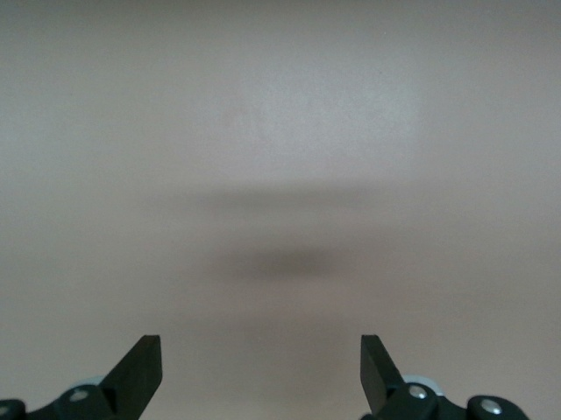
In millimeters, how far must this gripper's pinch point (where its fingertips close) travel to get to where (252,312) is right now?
327

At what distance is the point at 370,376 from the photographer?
13.1 centimetres

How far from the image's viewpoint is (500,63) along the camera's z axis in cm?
39.6

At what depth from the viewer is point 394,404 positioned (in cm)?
9.8

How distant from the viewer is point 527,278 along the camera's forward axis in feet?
1.471

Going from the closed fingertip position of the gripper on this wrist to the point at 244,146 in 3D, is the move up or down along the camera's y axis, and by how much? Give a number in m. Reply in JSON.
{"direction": "up", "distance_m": 0.146}

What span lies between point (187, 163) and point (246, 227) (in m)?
0.113

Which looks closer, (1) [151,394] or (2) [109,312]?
(1) [151,394]

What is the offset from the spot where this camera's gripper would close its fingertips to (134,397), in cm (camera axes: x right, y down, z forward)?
(-4.5, 0.6, -3.9)

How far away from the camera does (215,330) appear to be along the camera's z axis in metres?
0.490

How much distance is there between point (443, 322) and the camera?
19.65 inches

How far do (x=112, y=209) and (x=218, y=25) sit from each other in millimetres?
269

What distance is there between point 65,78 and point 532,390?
0.742 m

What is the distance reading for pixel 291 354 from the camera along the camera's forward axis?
0.492 metres

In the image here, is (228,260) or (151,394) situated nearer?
(151,394)

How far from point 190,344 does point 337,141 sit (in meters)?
0.355

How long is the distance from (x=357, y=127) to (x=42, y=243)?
0.451 metres

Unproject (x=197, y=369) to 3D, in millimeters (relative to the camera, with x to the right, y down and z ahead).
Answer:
(-127, 233, 503)

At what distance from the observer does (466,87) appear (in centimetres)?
40.2

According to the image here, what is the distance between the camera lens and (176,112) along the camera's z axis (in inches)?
16.43

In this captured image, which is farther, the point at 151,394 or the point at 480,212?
the point at 480,212

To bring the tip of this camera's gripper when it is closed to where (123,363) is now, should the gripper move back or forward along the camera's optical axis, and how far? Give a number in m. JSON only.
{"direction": "back", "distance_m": 0.039}

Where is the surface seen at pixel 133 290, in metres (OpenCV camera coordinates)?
(-0.211, 0.108, 0.478)

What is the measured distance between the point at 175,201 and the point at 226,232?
0.078 m

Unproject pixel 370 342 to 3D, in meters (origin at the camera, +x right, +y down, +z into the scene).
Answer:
(0.036, 0.053, 0.140)
